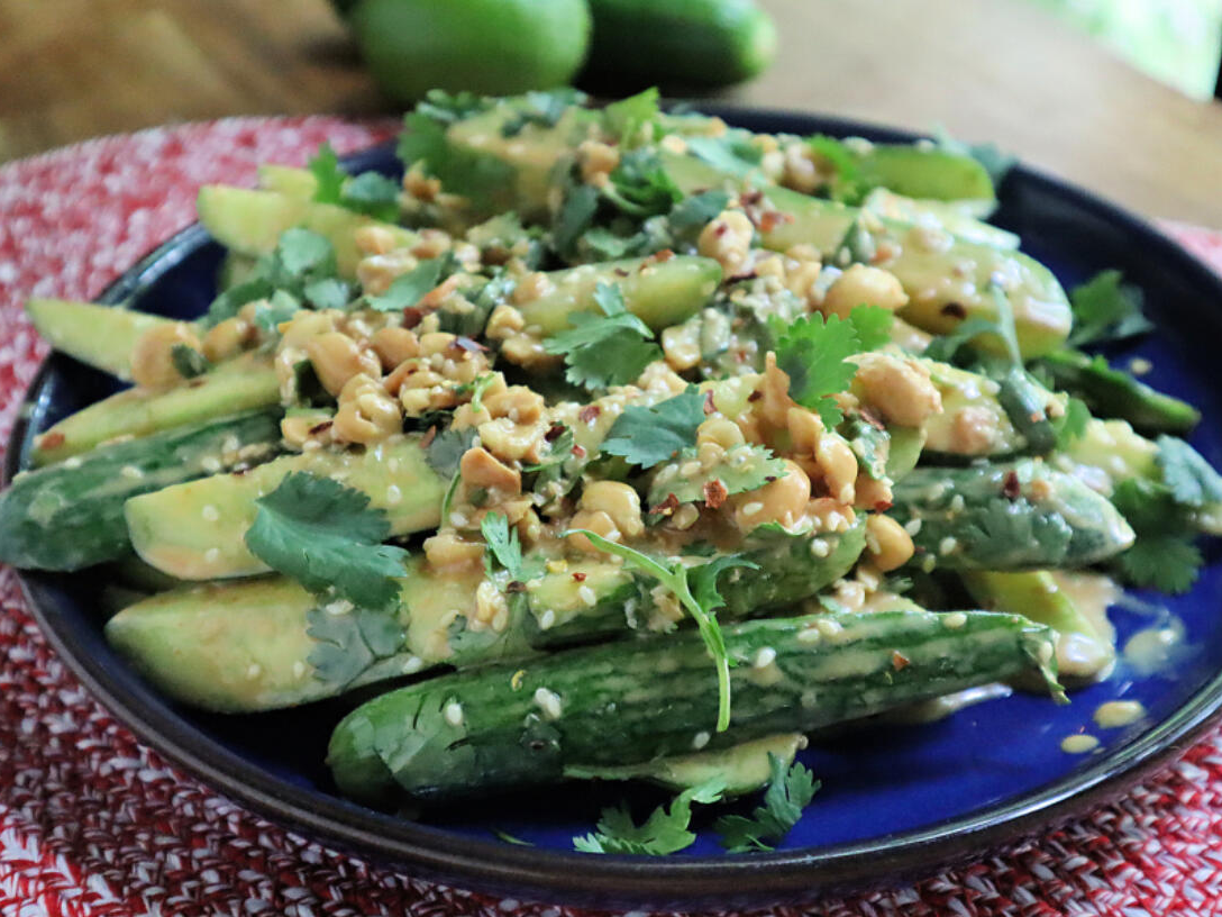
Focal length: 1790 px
Taking its longest dimension, the whole cucumber at column 663, row 700 measures about 12 centimetres.
The estimated depth of the whole cucumber at column 663, row 700 from the camera is 29 centimetres.
